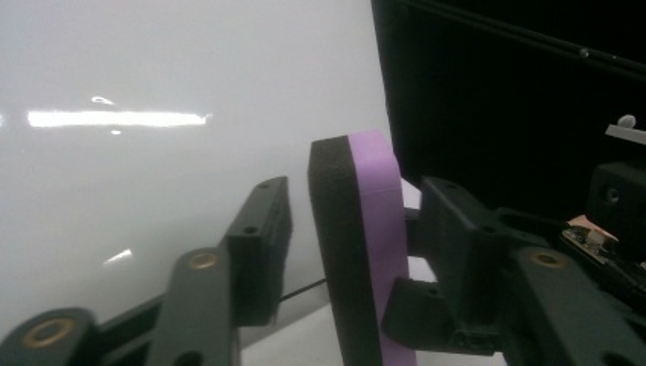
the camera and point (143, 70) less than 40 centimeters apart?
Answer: yes
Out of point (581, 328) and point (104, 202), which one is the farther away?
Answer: point (104, 202)
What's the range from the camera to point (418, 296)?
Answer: 10.6 centimeters
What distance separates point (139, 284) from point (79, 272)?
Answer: 2.6 centimeters
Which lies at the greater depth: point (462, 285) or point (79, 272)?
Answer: point (79, 272)
